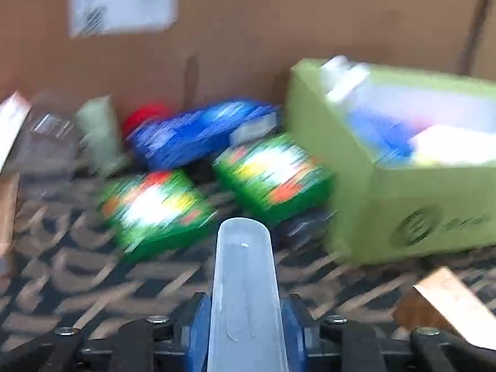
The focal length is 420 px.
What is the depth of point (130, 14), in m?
0.300
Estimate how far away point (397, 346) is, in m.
0.092
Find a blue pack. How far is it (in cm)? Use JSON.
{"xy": [176, 141], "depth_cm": 30.5}
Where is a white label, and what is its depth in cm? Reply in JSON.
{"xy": [129, 4], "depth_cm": 29.5}
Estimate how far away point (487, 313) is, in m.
0.172
